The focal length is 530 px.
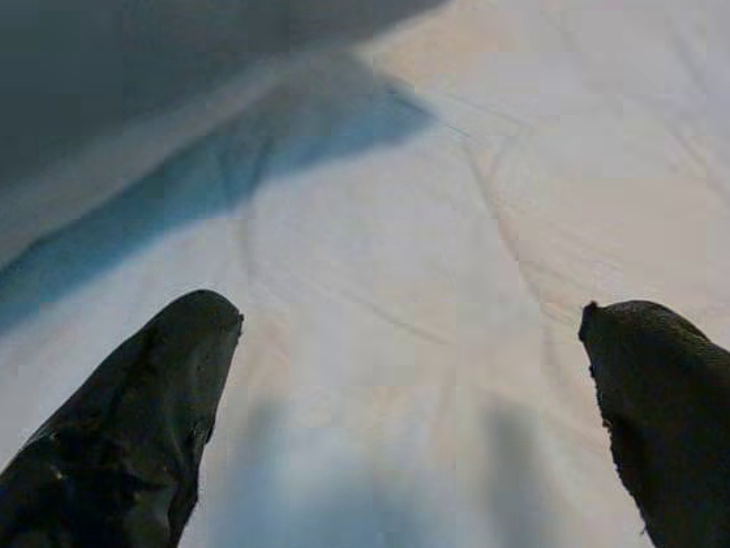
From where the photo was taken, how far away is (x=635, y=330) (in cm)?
8.6

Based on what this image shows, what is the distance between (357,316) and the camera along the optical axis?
19.8cm

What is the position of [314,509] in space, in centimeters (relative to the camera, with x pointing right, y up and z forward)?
(-1.6, -7.3, 16.6)

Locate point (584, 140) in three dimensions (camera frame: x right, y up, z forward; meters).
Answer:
(0.101, 0.061, 0.245)

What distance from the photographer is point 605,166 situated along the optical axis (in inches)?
9.34

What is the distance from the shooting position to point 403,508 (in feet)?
0.55

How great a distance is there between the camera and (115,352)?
77 millimetres

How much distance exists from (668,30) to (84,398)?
33.1 centimetres

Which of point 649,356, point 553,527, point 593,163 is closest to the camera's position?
point 649,356

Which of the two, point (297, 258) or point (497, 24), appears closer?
point (297, 258)

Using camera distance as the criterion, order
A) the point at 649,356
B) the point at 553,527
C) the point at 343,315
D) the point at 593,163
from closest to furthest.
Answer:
the point at 649,356 < the point at 553,527 < the point at 343,315 < the point at 593,163

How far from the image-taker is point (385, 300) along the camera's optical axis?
0.660 feet

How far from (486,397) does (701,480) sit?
0.385 ft

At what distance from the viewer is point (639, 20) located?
0.29 meters

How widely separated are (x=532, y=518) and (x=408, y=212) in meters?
0.12

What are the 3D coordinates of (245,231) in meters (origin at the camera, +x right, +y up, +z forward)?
(-0.048, 0.017, 0.214)

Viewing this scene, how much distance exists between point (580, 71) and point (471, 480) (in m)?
0.21

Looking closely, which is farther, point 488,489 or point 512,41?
point 512,41

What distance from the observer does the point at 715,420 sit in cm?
6.7

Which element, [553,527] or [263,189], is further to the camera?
[263,189]

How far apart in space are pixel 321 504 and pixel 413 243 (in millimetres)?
102

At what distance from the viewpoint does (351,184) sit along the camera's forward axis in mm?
227

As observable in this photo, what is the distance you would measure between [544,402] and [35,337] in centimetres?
18.0
